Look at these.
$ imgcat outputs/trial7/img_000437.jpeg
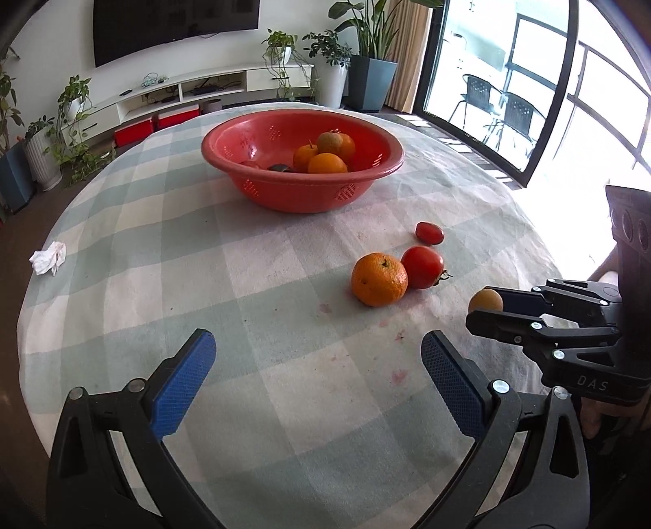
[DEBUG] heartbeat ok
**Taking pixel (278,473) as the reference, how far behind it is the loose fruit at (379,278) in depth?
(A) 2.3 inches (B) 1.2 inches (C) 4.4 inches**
(A) 2.3 inches

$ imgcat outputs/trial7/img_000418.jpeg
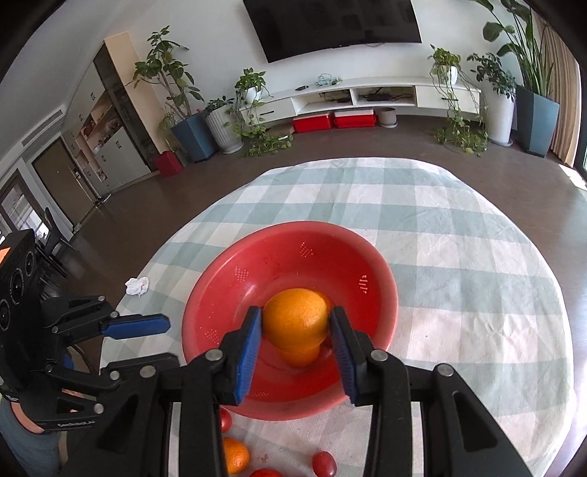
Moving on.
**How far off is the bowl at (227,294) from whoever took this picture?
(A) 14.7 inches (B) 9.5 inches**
(B) 9.5 inches

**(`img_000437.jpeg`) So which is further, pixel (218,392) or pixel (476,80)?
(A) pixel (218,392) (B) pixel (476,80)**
(B) pixel (476,80)

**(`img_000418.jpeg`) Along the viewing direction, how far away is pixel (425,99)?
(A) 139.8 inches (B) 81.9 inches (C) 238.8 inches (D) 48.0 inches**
(D) 48.0 inches

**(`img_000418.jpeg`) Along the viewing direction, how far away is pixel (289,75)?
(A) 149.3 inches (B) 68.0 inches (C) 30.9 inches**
(B) 68.0 inches

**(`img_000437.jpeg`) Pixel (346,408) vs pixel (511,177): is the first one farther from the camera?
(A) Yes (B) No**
(B) No

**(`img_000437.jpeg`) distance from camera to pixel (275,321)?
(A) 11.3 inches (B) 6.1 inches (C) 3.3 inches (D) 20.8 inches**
(B) 6.1 inches

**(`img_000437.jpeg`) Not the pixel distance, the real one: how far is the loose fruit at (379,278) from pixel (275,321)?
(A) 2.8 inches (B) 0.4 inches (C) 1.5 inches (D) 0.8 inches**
(A) 2.8 inches

